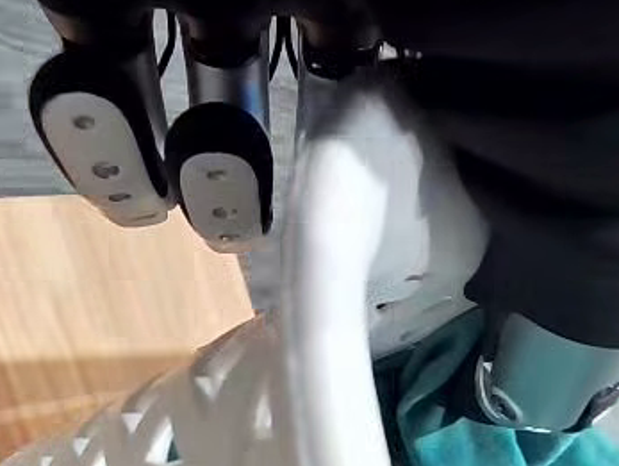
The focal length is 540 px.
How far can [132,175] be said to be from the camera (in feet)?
0.372

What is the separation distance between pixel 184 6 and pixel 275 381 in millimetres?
52

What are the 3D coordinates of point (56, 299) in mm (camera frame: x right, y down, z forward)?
(-122, 33, 270)

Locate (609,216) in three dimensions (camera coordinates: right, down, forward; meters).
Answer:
(0.034, -0.002, 0.059)

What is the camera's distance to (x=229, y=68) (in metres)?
0.103

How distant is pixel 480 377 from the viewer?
0.095 m

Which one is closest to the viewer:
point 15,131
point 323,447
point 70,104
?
point 323,447

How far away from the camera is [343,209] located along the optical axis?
6.0cm

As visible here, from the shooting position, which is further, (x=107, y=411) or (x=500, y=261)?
(x=107, y=411)

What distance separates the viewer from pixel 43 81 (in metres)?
0.095

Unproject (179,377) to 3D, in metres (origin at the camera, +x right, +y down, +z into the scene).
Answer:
(-0.019, 0.021, 0.079)

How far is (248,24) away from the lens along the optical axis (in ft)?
0.264

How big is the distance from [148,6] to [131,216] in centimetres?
6.0

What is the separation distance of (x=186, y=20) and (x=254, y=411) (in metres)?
0.061

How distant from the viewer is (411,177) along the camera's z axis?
0.213 ft

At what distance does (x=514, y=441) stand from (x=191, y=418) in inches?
2.78

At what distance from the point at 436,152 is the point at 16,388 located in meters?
0.248

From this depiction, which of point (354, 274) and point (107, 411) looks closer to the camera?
point (354, 274)

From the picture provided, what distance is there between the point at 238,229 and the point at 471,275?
0.061 m

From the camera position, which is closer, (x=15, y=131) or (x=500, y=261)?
(x=500, y=261)

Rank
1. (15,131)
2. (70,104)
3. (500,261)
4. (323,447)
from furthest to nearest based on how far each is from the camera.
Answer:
(15,131), (70,104), (500,261), (323,447)

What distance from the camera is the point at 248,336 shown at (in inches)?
2.65

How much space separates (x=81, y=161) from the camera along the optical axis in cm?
10.8
